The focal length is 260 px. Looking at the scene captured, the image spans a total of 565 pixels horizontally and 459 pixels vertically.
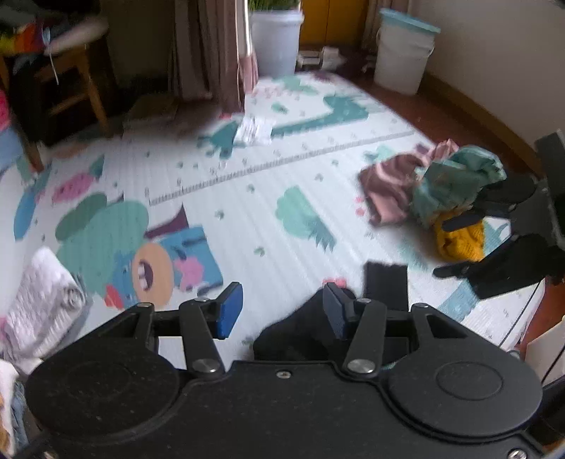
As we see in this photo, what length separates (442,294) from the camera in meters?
0.48

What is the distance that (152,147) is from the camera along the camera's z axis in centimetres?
80.9

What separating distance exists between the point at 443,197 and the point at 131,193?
0.85 m

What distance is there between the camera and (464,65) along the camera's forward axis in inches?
39.99

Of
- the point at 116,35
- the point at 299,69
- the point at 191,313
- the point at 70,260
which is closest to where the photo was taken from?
the point at 191,313

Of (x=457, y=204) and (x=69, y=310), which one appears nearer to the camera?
(x=69, y=310)

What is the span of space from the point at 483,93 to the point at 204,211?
61.25 inches

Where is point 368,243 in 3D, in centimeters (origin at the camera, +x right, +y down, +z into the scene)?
(20.6, 3.8, 60.0)

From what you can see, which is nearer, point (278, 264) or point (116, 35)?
point (278, 264)

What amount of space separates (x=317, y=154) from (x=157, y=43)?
982mm

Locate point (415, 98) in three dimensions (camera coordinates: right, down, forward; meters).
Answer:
(0.735, -0.707, 1.180)

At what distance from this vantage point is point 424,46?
0.95 metres

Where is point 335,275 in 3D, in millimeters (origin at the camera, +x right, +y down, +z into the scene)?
(113, 104, 545)

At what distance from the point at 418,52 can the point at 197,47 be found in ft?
3.53

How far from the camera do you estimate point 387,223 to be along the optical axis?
628 millimetres

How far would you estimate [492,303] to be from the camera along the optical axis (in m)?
0.46

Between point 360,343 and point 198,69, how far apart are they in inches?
38.98

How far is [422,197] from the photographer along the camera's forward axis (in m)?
0.57

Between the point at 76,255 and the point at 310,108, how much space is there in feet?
3.17

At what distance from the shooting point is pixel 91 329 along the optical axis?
1.410 feet

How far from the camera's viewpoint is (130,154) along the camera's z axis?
0.79m

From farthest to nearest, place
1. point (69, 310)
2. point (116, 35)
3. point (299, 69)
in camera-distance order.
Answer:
point (299, 69) → point (116, 35) → point (69, 310)

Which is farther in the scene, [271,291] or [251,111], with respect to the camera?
[251,111]
